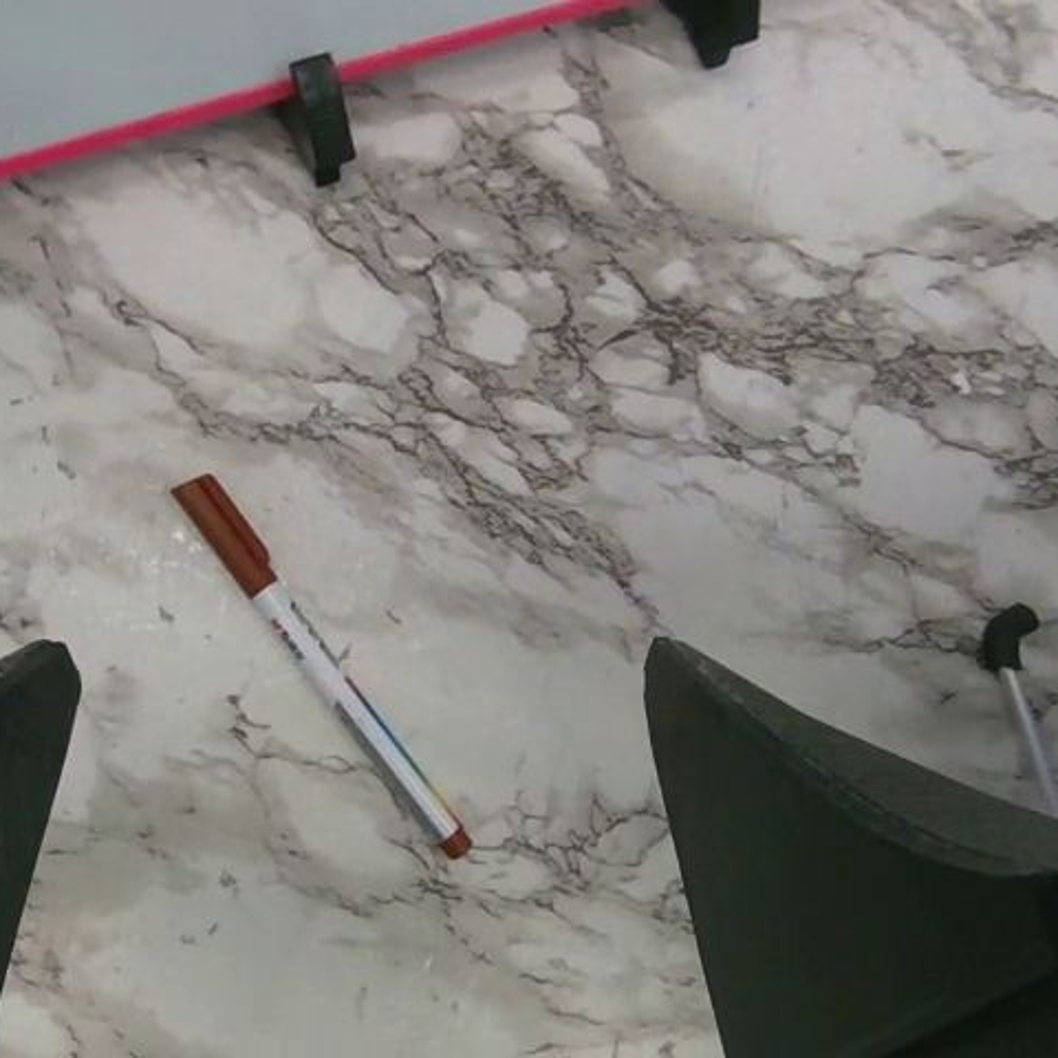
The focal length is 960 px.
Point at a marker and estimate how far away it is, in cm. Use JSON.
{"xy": [228, 534], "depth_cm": 28.8}
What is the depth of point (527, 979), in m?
0.293
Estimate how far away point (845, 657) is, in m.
0.321
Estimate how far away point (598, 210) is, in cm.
32.8
